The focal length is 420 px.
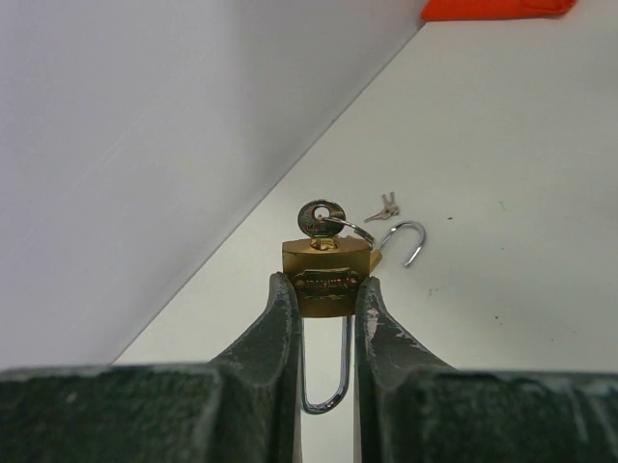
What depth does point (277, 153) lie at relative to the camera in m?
0.787

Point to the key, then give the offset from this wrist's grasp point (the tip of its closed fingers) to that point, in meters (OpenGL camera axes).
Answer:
(316, 223), offset (-0.006, 0.022, 0.008)

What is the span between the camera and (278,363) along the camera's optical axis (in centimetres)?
7.7

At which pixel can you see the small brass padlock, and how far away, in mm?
[327, 262], 137 mm

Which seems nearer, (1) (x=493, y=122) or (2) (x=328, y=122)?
(1) (x=493, y=122)

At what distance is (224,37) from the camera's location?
66.3 cm

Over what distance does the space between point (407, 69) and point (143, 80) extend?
0.449 m

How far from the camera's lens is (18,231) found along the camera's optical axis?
2.059 feet

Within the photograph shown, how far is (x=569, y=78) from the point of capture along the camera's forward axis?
21.17 inches

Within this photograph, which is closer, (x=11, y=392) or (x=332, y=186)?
(x=11, y=392)

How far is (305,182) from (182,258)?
263mm

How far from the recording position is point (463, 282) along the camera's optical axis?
460 mm

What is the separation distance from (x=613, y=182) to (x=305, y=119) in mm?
518

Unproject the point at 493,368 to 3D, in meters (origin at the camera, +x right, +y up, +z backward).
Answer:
(0.179, -0.134, -0.391)

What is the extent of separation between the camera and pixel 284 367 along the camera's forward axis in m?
0.075

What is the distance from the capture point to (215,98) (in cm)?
69.5

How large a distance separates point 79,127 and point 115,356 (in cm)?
41.1

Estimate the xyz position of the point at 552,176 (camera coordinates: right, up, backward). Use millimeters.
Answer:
(287, 65, -471)

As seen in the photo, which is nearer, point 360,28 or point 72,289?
point 72,289
